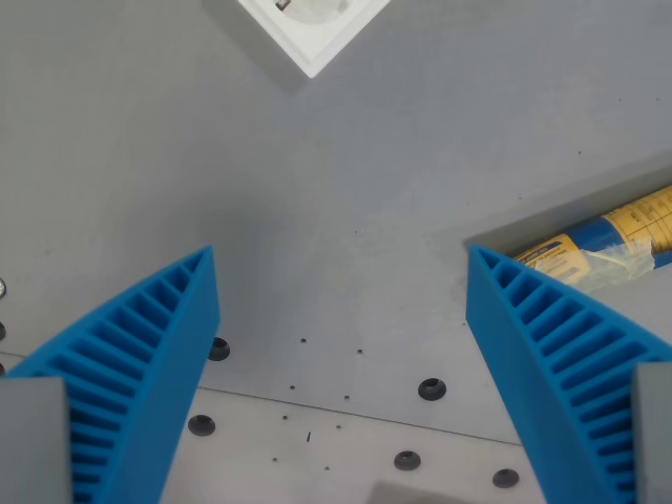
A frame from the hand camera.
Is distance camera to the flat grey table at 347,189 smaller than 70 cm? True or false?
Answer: True.
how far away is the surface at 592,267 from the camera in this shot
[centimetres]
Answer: 33.9 cm.
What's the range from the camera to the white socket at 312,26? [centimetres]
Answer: 26.9 cm.
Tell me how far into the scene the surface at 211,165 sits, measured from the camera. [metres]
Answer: 0.344 m.
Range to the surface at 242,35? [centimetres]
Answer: 31.5 cm.
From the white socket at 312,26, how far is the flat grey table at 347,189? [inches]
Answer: 4.0 in.
